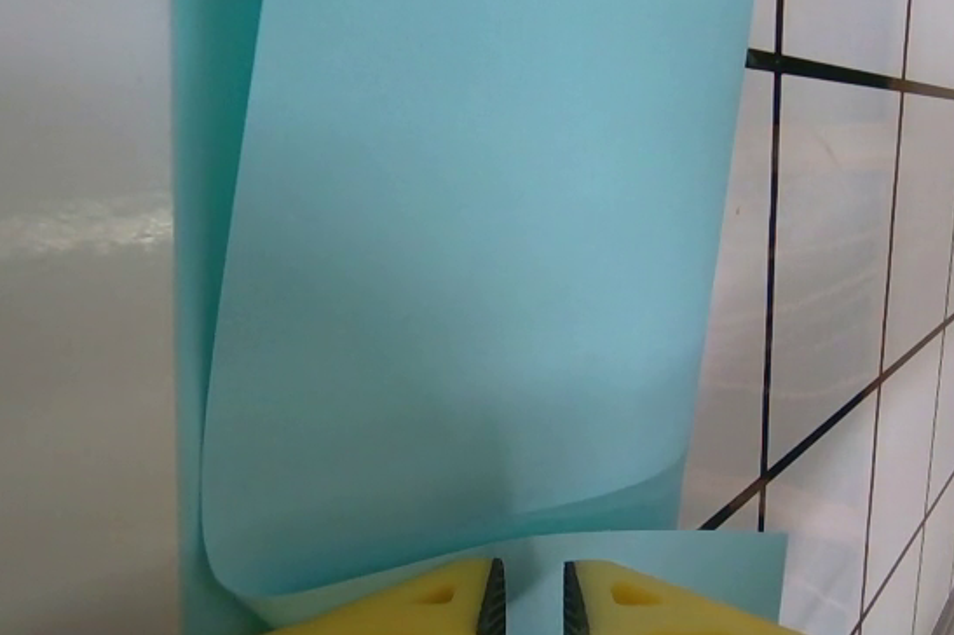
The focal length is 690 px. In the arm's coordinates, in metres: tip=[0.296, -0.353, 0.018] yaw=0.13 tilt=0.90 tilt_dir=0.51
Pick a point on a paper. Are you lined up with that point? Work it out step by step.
Paper: pixel (477, 266)
Going straight down, the gripper lands at: (501, 576)
Gap right in the image ≈ -0.001 m
Gap up in the image ≈ 0.044 m
Image right, in the arm's axes = (cos(yaw), sin(yaw)) = (cos(0.13), sin(0.13)) = (0.992, 0.130)
Image up, in the arm's axes = (-sin(yaw), cos(yaw)) = (-0.130, 0.992)
Move = gap right × image right + gap up × image up = -0.001 × (0.992, 0.130) + 0.044 × (-0.130, 0.992) = (-0.007, 0.044) m
Goal = tip + move = (0.296, -0.353) + (-0.007, 0.044) = (0.289, -0.309) m
Length of the move = √((-0.007)² + 0.044²) = 0.045 m
Lined up (within 0.02 m)? 0.045 ≥ 0.02, so no
